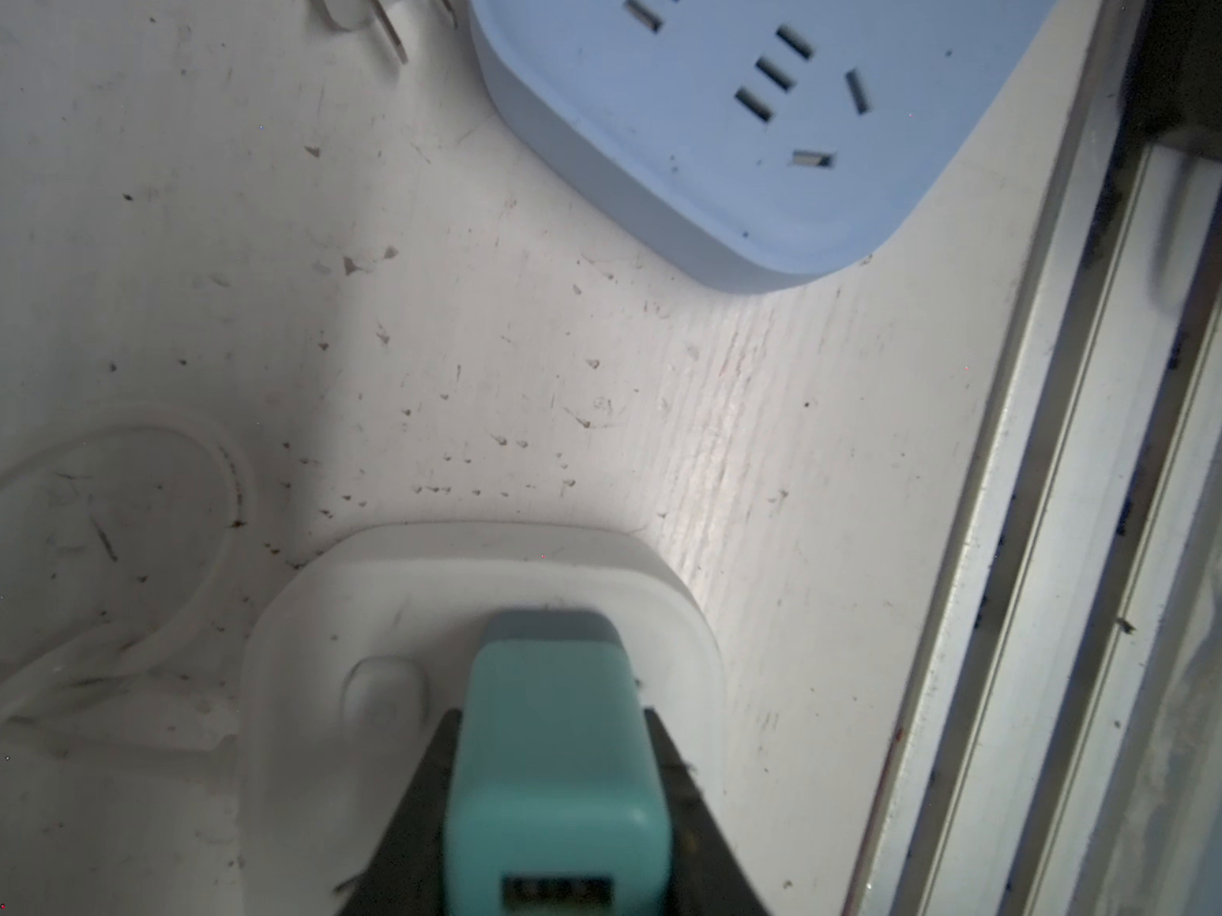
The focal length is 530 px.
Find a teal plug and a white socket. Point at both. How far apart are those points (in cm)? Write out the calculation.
Teal plug: at (556, 772), depth ≈ 6.3 cm
White socket: at (368, 593), depth ≈ 10.2 cm
Difference in the image plane ≈ 3.7 cm
Depth difference = 10.2 − 6.3 = 3.9 cm
Distance = √(difference in the image plane² + depth difference²) = √(3.7² + 3.9²) = 5.4 cm
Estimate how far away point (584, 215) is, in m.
0.127
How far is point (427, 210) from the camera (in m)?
0.125
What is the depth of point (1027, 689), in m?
0.142
